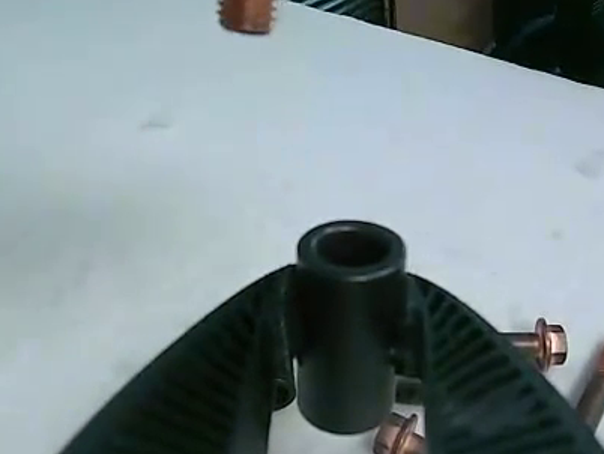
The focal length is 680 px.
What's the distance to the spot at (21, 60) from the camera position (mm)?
476 mm.
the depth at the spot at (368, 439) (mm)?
230 mm.
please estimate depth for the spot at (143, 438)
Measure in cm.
8.7 cm.
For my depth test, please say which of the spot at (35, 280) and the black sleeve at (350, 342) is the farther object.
The spot at (35, 280).
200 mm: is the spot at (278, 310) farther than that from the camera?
No.
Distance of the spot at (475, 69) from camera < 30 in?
Yes.
